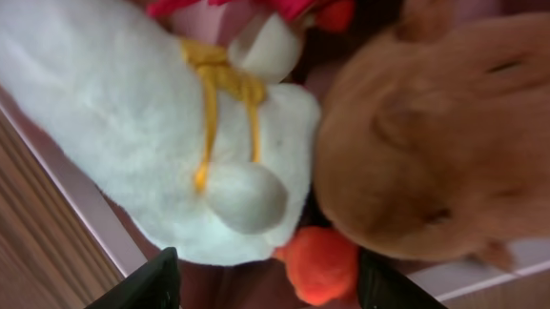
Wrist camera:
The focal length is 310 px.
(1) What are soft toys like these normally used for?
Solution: They are normally used for play and cuddling.
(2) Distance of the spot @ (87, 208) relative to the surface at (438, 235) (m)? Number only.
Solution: 0.110
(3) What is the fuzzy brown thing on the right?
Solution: It is a brown plush toy.
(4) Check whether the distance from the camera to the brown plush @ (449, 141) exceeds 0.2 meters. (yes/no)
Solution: no
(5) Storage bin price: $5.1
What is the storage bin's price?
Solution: $5.1
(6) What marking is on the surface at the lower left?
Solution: Wood-like grain lines
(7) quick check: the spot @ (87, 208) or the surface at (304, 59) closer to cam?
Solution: spot @ (87, 208)
